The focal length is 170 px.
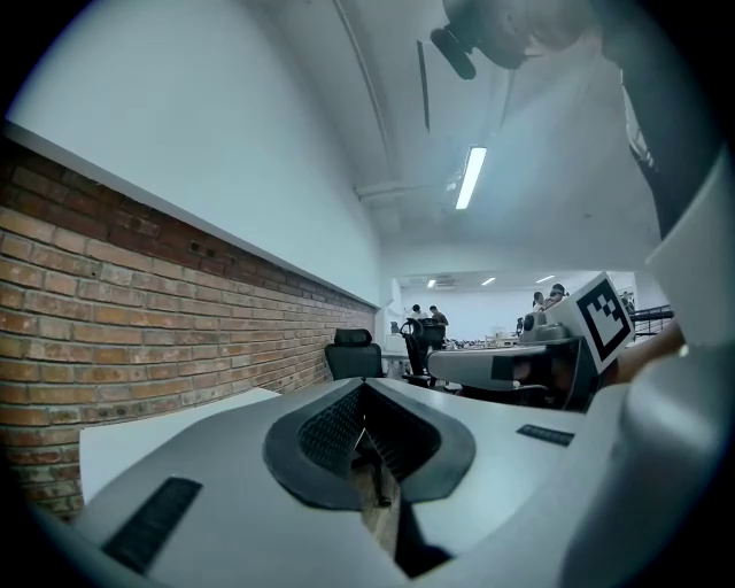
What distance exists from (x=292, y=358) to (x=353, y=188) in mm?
1968

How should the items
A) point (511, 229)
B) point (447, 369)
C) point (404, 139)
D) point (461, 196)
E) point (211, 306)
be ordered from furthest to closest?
point (511, 229) → point (461, 196) → point (404, 139) → point (211, 306) → point (447, 369)

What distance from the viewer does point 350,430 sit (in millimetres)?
84

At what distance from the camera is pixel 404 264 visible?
11.014 feet

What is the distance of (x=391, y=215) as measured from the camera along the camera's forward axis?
2.970 meters

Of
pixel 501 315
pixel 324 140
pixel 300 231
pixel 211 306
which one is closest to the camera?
pixel 211 306

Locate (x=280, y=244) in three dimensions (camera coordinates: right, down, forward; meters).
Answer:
(-0.423, -0.256, 0.807)

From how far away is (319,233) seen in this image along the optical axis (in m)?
1.195

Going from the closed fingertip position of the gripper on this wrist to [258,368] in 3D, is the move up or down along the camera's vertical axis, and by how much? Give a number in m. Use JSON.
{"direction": "down", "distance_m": 0.329}

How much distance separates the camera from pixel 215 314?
0.583 m

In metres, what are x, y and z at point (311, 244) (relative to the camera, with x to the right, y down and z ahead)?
(-0.349, -0.335, 1.094)

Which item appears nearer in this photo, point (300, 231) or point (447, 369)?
point (447, 369)

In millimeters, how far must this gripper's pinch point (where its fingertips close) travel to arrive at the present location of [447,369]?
71

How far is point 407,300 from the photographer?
4800mm

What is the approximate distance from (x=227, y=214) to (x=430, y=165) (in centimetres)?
246.3

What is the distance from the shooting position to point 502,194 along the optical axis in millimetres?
2240

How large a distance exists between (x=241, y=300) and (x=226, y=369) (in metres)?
0.322

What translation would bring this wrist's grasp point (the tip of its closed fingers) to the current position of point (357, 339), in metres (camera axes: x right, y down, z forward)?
(-0.068, 0.341, 1.379)

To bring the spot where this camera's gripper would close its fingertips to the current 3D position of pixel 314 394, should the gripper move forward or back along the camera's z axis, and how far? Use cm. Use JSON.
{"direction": "back", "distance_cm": 2.6}

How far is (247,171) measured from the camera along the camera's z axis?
56.6cm

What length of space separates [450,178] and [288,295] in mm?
2282

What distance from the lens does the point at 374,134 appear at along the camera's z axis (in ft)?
5.022

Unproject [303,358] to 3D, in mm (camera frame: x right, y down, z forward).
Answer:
(-435, 462, 1161)

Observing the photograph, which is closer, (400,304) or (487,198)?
(487,198)

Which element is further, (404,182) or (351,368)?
(404,182)

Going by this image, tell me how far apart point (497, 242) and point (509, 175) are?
1.410 meters

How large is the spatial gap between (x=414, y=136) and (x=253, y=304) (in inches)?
92.06
